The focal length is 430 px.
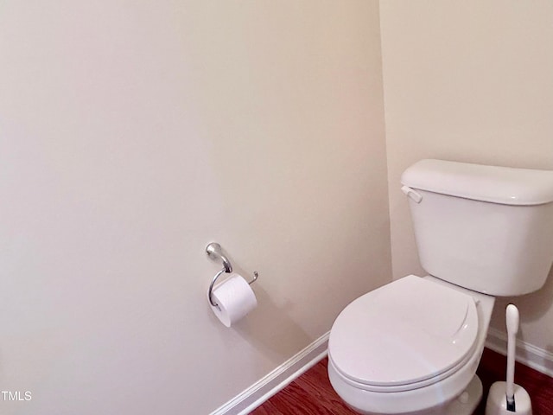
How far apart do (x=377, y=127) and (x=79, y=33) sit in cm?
106

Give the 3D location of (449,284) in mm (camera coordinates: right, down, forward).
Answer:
(563, 249, 1392)

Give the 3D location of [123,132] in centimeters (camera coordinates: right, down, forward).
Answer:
(-38, -18, 106)

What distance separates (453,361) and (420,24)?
40.8 inches

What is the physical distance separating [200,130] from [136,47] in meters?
0.26

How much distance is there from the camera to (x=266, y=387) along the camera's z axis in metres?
1.55

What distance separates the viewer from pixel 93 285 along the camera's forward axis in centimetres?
109

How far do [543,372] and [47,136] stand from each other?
5.53 feet

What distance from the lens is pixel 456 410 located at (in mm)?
1333

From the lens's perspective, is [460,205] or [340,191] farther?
[340,191]

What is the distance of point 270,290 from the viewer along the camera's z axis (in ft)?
4.80

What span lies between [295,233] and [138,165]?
599 millimetres

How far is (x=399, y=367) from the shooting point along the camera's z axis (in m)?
1.03

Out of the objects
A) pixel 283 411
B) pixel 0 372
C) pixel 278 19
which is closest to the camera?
pixel 0 372

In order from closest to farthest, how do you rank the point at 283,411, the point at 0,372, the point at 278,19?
the point at 0,372 < the point at 278,19 < the point at 283,411

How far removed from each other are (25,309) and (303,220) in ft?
2.82

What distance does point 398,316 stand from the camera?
1.20m

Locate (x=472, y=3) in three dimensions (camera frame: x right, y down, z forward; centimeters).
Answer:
(58, -60, 126)

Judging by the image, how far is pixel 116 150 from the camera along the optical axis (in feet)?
3.46

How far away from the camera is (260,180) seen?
1340mm

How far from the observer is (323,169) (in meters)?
1.50

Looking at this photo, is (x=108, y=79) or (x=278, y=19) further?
(x=278, y=19)
